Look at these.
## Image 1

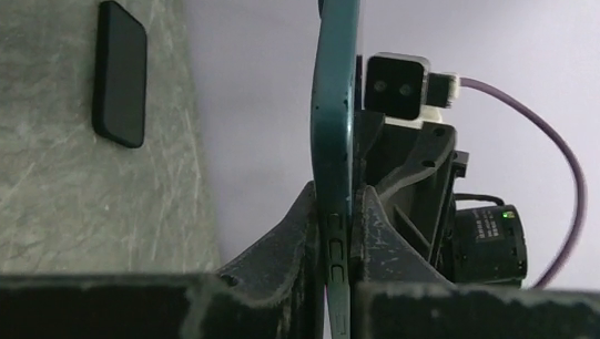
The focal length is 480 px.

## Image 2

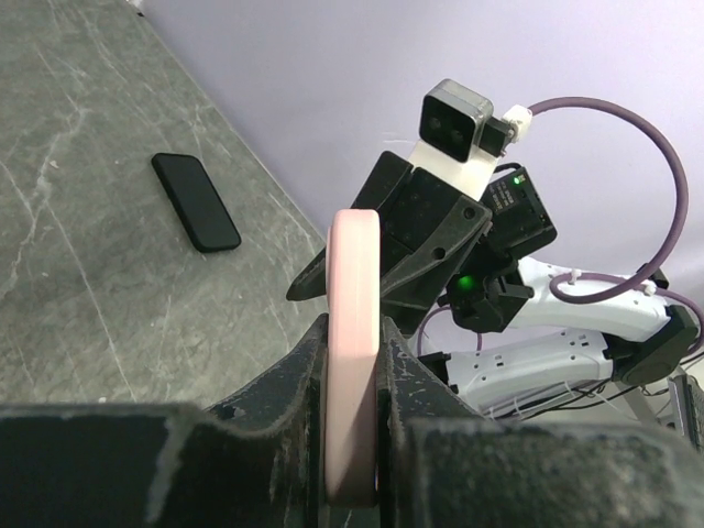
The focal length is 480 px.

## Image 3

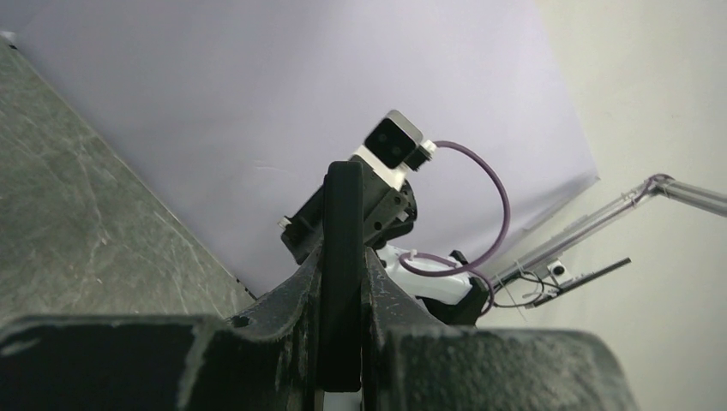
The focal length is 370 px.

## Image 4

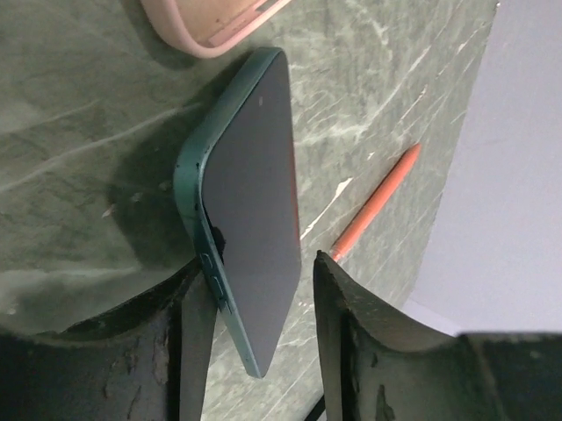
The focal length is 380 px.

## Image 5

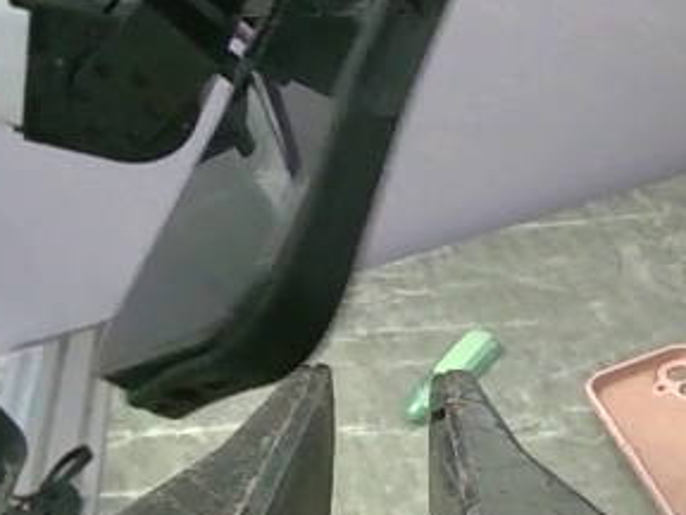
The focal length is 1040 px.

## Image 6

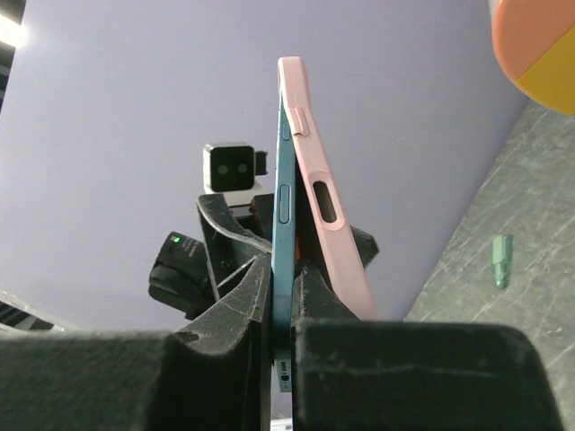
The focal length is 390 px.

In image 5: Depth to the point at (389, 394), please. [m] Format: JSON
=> {"estimate_m": 0.694}
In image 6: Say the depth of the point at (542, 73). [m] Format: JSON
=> {"estimate_m": 0.392}
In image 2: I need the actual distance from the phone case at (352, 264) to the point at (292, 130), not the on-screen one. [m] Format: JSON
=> {"estimate_m": 0.786}
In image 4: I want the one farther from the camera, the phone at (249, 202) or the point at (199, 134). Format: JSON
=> {"estimate": "phone at (249, 202)"}
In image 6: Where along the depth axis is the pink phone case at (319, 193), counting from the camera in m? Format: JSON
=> {"estimate_m": 0.132}
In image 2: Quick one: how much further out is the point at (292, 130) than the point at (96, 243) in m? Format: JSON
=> {"estimate_m": 0.339}
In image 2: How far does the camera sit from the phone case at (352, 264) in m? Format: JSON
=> {"estimate_m": 0.112}
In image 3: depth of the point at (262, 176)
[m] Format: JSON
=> {"estimate_m": 0.811}
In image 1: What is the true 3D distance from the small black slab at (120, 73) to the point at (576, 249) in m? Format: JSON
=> {"estimate_m": 0.719}
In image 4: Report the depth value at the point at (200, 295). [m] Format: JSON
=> {"estimate_m": 0.119}
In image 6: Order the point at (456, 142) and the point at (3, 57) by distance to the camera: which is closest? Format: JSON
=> {"estimate": "point at (456, 142)"}
